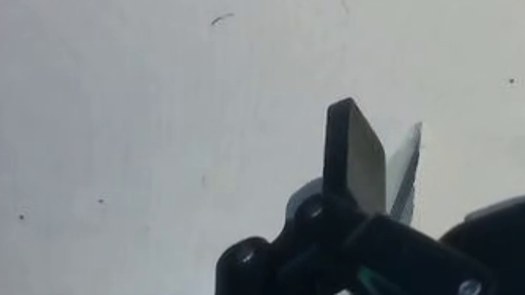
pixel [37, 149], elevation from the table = 0 millimetres
